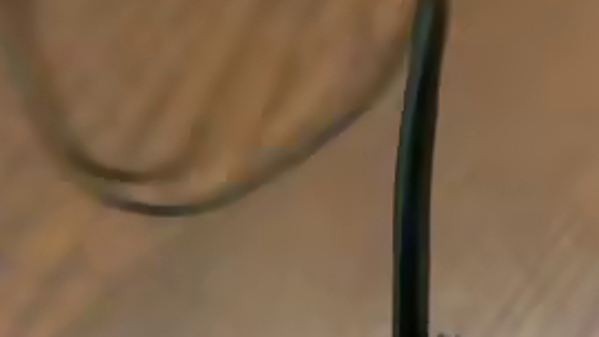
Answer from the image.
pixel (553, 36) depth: 314 millimetres.
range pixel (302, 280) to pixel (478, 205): 83 millimetres.
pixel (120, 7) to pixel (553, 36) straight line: 192 millimetres.
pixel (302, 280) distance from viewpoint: 313 millimetres.
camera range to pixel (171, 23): 323 millimetres.
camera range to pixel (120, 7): 325 millimetres.
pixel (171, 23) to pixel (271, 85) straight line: 51 millimetres.
